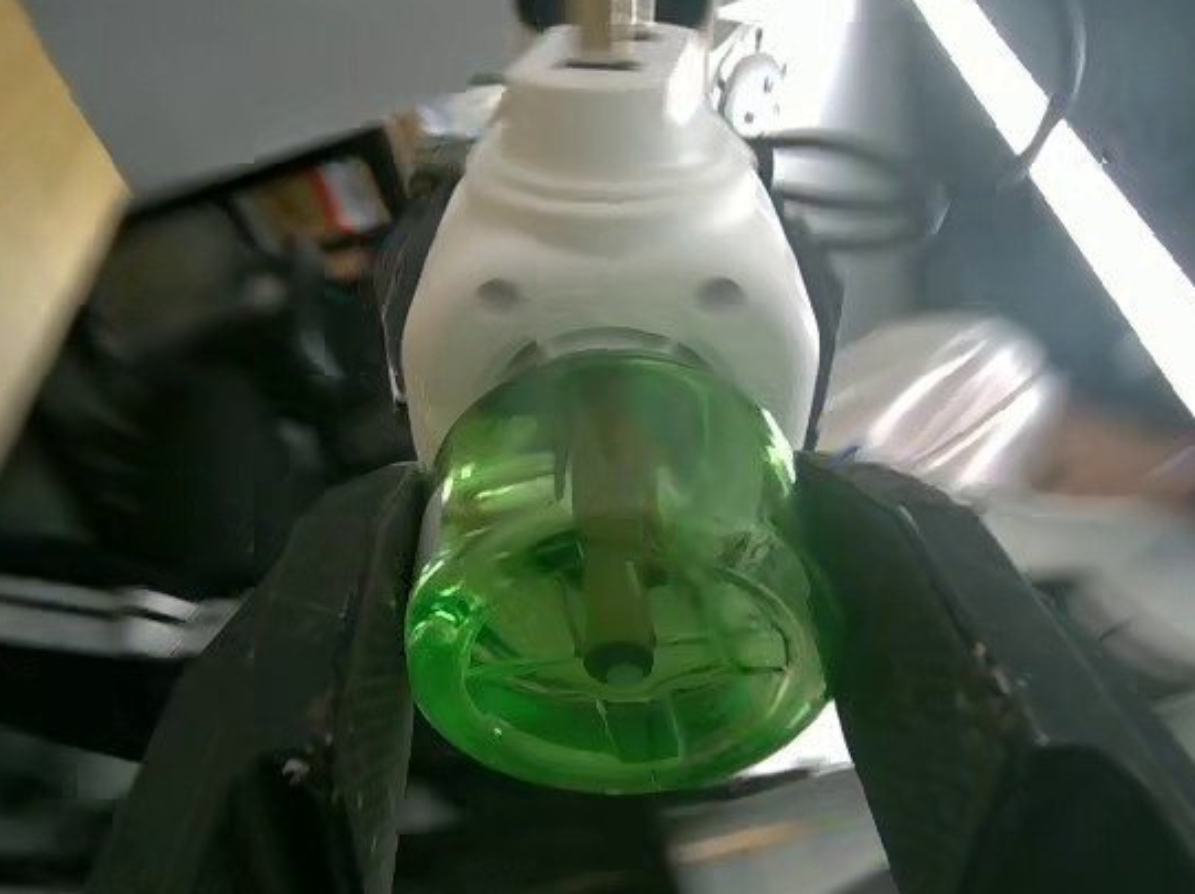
Q1. Planning a pinch grasp on the green translucent liquid bottle at pixel [621, 630]: how wide is it? Tell me briefly.
A1. 3.9 centimetres or so.

